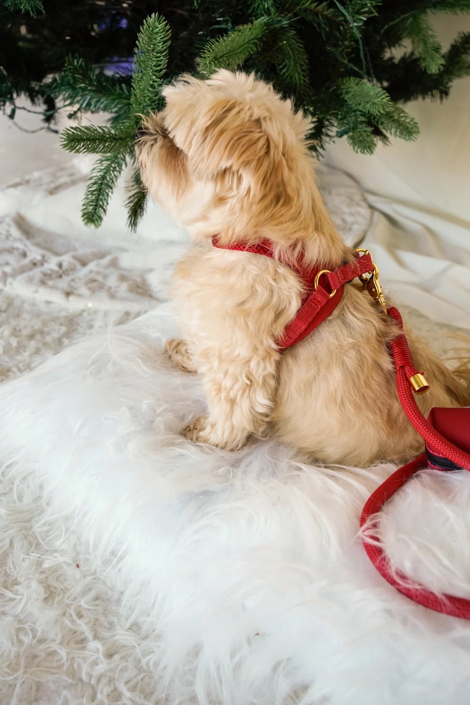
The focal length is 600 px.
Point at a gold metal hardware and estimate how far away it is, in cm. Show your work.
Pixel: (373, 282)
Endpoints: (361, 248), (385, 312)
Size in the image = √((385 − 361)² + (312 − 248)²) = 68 px
True size ≈ 5.7 cm
Distance from the camera = focal length × true size ÷ size in the image = 600 × 5.7 ÷ 68 = 50.3 cm
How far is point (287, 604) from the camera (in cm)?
37.3
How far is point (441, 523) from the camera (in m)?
0.409
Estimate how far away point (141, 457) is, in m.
0.463
